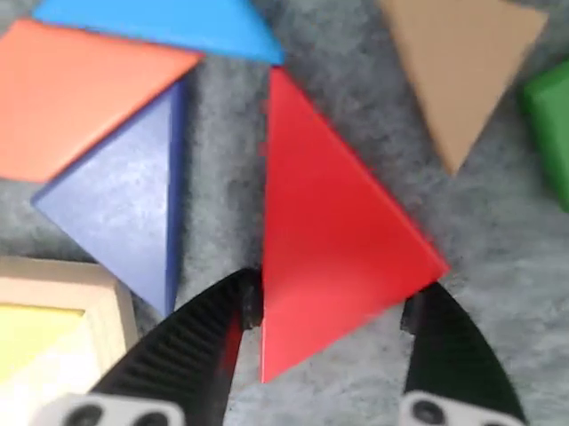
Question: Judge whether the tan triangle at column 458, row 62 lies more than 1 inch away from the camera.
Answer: yes

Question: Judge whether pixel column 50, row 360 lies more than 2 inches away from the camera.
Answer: yes

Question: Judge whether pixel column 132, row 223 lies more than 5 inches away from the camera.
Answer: no

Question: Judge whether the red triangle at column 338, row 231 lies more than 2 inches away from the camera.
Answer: yes

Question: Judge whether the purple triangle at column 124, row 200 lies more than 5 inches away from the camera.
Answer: no

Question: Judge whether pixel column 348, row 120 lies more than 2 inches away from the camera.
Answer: yes

